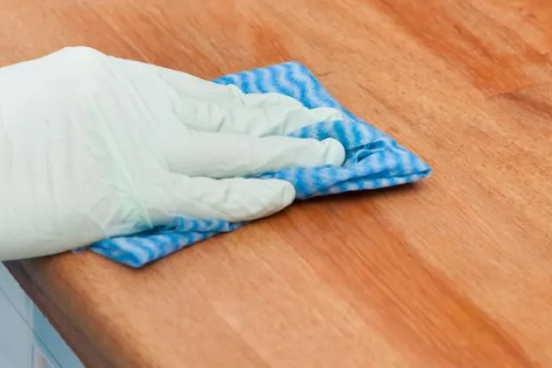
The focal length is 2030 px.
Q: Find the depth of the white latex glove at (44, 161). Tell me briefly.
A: The white latex glove at (44, 161) has a depth from the camera of 80.7 centimeters.
